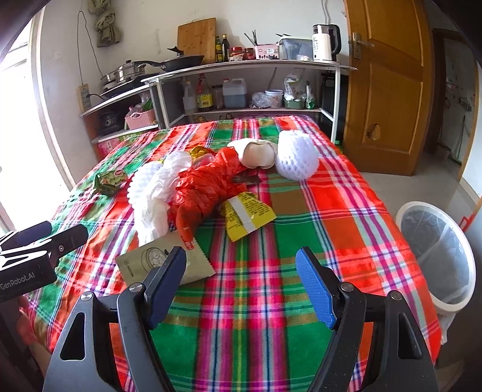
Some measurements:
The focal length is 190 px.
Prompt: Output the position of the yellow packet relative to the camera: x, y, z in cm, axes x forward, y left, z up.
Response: (18.4, -0.5, -1.2)

